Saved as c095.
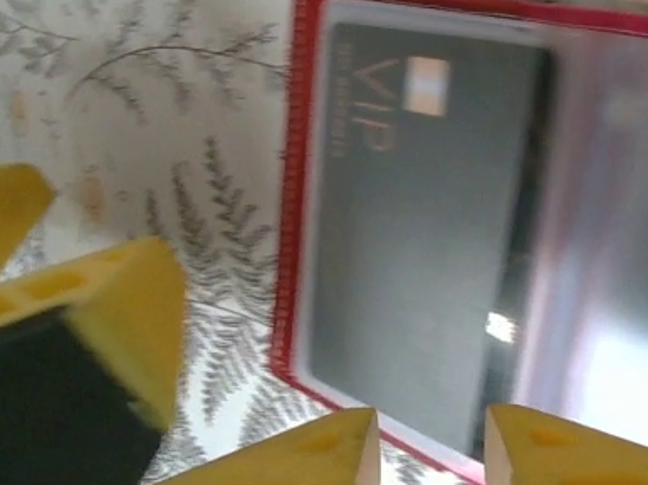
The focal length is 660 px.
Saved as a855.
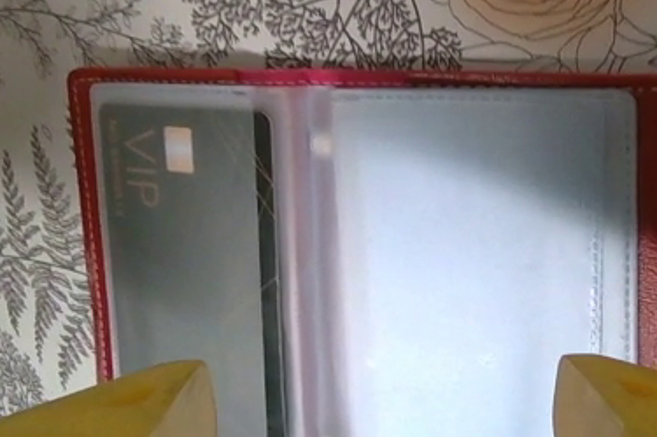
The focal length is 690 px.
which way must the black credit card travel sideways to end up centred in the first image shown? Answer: Left
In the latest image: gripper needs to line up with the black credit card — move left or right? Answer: Left
